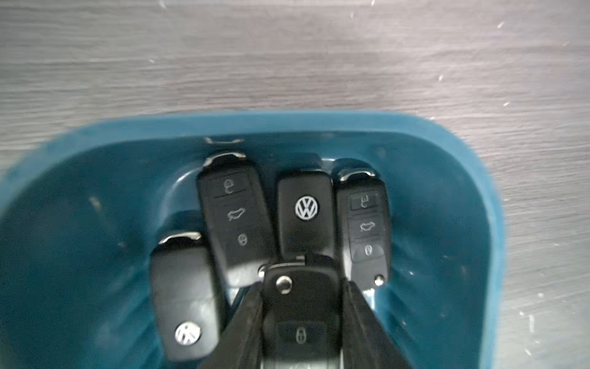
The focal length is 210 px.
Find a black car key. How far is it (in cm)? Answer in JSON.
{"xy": [230, 188], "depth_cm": 10.1}
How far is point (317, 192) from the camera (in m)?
0.107
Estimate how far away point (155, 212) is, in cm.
11.1
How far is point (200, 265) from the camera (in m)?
0.104
